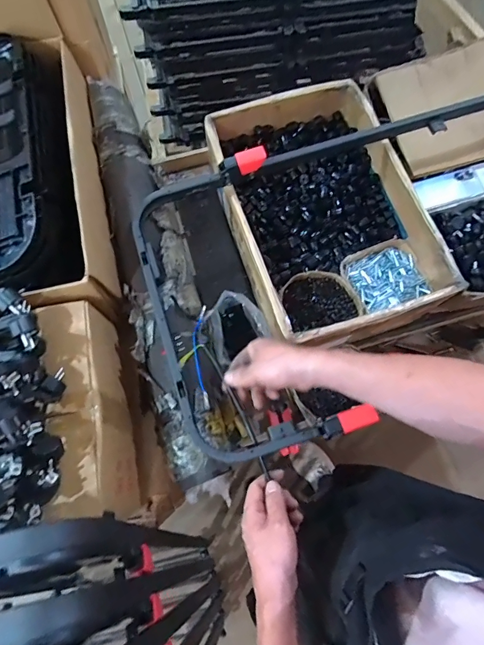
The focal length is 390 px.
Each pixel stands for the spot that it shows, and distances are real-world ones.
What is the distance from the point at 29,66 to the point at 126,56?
1636 millimetres

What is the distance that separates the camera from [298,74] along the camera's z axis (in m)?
1.55

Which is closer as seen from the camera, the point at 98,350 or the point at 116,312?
the point at 98,350

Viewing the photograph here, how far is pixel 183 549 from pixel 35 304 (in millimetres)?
971

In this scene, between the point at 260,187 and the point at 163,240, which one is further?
the point at 260,187

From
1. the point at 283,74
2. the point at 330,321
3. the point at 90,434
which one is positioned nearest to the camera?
the point at 90,434

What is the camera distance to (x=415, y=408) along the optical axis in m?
0.47

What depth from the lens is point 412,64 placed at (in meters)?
0.91

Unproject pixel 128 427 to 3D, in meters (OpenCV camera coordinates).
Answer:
(-0.205, 0.188, 0.702)

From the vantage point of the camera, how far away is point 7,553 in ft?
1.38

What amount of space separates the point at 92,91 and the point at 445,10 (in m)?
0.90

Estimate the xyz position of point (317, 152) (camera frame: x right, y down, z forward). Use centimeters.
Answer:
(17.3, -39.4, 88.9)

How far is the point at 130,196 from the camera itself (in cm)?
72.8

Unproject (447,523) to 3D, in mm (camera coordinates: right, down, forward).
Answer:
(206, 201, 407)

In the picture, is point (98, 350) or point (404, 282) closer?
point (98, 350)

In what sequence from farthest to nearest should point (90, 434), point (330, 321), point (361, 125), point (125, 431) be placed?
point (361, 125) > point (330, 321) > point (125, 431) > point (90, 434)

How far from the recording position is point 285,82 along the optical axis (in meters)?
1.61

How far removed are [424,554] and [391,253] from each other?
63.3 centimetres

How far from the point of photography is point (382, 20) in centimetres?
138.2

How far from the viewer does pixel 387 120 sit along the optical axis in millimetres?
902

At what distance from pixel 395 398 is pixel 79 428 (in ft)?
1.44

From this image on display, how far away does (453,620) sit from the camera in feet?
0.97

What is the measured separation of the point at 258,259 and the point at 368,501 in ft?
1.49
